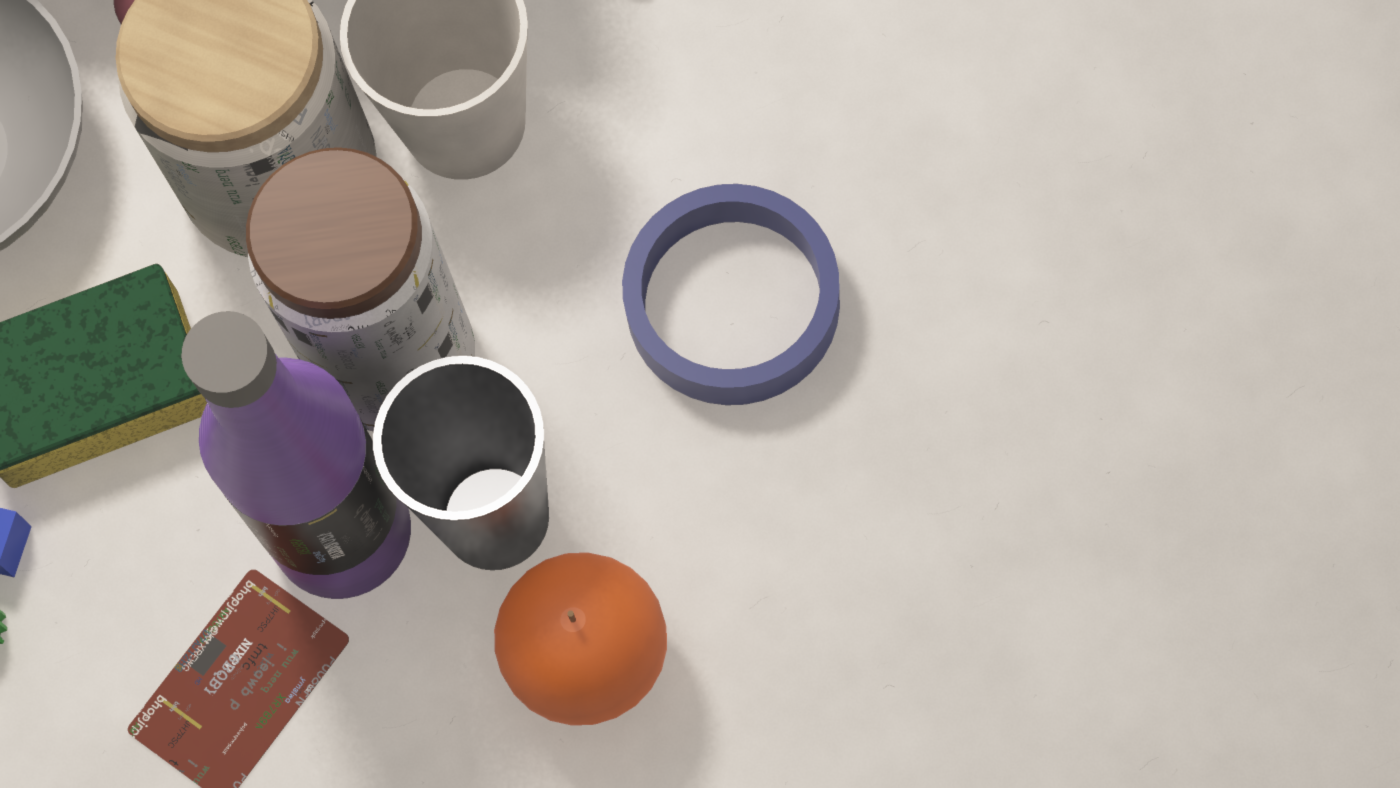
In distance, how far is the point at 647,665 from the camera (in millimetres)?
1132

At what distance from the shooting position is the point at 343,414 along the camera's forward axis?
1066mm

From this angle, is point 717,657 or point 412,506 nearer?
point 412,506

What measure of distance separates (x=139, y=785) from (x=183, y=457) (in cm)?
14.2

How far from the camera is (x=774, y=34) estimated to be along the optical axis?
49.85 inches

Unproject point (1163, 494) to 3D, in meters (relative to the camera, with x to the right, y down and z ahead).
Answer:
(0.194, 0.042, 1.190)

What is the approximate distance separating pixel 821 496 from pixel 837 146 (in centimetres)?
16.0

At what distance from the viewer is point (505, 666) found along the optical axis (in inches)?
44.68

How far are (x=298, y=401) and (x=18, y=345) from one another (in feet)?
0.733

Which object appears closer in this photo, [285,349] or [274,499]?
[274,499]

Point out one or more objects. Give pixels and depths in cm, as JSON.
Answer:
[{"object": "cup", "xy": [443, 74], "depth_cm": 126.5}, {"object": "jar", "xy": [354, 273], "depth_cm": 107.5}]

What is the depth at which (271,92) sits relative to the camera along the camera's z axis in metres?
1.129

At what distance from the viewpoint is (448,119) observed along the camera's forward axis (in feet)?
3.823

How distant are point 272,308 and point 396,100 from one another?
176 millimetres

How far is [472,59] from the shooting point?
125.7 cm

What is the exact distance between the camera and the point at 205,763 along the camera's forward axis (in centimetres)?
117.5

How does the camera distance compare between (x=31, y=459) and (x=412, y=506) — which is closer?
(x=412, y=506)

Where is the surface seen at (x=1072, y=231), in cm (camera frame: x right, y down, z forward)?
(16.1, -7.0, 122.9)
